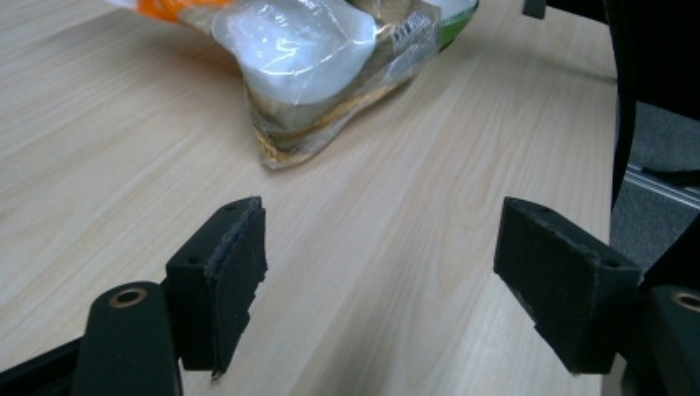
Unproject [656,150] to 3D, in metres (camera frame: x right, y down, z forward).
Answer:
(1.057, -0.164, 1.227)

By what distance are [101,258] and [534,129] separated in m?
0.256

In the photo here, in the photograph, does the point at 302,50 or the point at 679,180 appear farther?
the point at 679,180

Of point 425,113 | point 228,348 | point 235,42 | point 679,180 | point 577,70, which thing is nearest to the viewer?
point 228,348

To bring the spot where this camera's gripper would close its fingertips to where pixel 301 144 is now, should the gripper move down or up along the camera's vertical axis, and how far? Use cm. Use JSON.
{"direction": "up", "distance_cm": 3.8}

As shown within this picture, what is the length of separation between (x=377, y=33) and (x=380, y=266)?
129 millimetres

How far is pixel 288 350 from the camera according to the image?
0.140 m

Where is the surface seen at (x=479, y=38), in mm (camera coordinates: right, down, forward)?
(111, -137, 306)

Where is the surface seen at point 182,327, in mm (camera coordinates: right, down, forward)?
(-31, 24, 66)

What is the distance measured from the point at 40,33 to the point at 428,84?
0.899 ft

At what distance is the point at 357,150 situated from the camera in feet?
0.687

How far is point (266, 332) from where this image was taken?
5.62 inches

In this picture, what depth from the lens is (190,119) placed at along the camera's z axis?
0.211m

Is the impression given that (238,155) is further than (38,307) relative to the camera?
Yes

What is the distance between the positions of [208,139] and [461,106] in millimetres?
165

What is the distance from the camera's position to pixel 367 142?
0.215 m

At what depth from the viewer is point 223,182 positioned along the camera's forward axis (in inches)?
7.32

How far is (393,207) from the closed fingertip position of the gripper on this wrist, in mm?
75

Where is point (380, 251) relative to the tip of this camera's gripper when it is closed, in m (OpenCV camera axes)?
(0.005, 0.018, 0.057)

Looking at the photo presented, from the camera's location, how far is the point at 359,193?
0.190 metres

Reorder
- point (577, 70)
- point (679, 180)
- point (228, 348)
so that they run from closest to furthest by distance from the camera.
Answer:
point (228, 348)
point (577, 70)
point (679, 180)

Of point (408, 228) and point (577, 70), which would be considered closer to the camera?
point (408, 228)

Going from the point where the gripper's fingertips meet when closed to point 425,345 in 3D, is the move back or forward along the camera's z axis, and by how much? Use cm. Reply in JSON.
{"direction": "forward", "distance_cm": 3.2}

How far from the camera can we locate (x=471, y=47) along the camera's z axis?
0.975 ft

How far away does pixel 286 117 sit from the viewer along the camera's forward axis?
187 mm

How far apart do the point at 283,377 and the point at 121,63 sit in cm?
22.8
